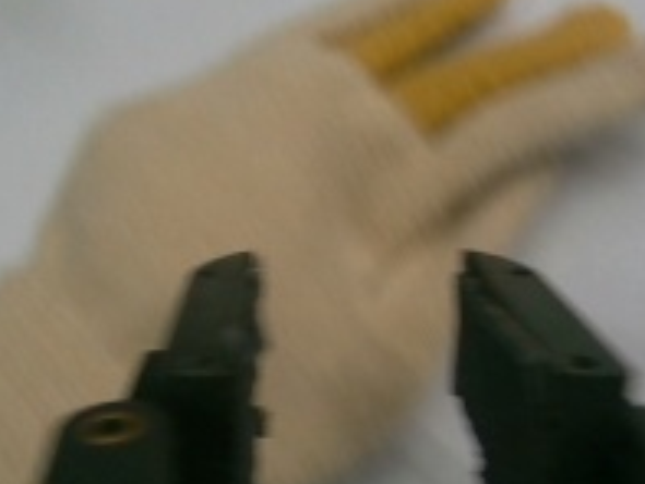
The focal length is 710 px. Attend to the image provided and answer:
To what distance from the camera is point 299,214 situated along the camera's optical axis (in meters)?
0.151

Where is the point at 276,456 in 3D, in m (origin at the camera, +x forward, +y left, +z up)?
(0.118, 0.008, -0.036)

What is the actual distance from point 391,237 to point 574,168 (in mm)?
52

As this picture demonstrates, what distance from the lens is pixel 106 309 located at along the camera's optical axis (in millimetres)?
155

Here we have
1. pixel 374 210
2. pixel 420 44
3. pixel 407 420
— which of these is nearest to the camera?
pixel 407 420

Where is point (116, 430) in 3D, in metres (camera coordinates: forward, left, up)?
(0.069, 0.020, -0.019)

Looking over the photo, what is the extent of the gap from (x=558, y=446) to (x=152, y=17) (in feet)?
0.606

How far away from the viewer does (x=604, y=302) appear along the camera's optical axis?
0.494ft

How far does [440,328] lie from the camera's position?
139mm

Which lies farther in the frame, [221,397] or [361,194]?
[361,194]

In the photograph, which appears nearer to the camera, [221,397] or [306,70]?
[221,397]

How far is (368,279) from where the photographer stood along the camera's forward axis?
0.465ft

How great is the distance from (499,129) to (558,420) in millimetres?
101

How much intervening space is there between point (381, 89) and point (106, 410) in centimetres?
11.8

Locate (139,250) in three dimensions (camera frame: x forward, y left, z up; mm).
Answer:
(155, 40, -2)

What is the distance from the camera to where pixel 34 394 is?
146 mm

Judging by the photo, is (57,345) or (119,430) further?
(57,345)

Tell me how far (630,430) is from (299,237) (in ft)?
0.279

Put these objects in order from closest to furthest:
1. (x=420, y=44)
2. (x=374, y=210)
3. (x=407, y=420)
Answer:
(x=407, y=420) < (x=374, y=210) < (x=420, y=44)

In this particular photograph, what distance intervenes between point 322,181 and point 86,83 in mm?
89

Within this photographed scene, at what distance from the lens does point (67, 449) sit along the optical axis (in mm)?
64

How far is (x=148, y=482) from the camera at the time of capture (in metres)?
0.061

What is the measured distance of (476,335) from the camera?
88 mm
